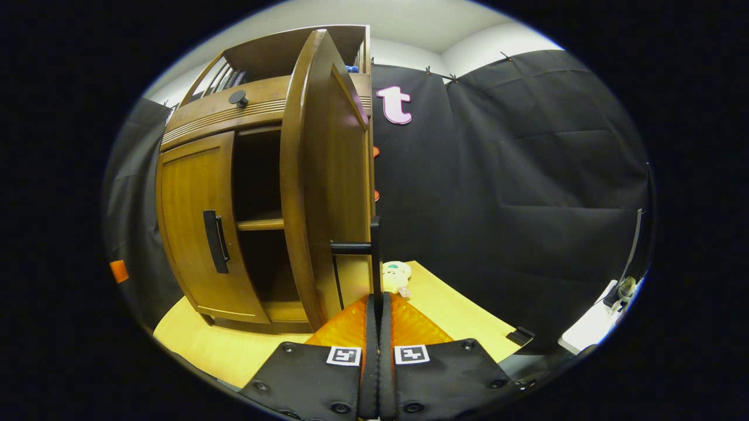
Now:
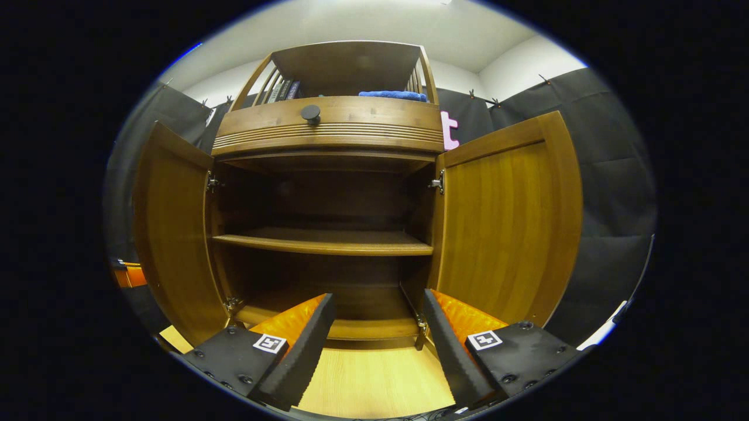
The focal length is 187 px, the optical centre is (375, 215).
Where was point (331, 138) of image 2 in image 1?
[256, 117]
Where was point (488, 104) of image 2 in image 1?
[445, 80]
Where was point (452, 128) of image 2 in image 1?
[403, 102]
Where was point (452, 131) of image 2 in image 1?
[403, 104]
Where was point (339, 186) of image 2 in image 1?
hidden
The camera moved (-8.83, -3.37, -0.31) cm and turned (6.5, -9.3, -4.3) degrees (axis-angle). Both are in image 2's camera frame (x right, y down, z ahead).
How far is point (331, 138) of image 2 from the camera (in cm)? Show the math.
Same point in image 1: (256, 117)
Lens distortion: too large to triangulate
Depth by eye ≈ 32.5 cm
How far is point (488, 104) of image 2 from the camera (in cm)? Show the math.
Same point in image 1: (445, 80)
Lens distortion: too large to triangulate
Depth by eye ≈ 92.9 cm
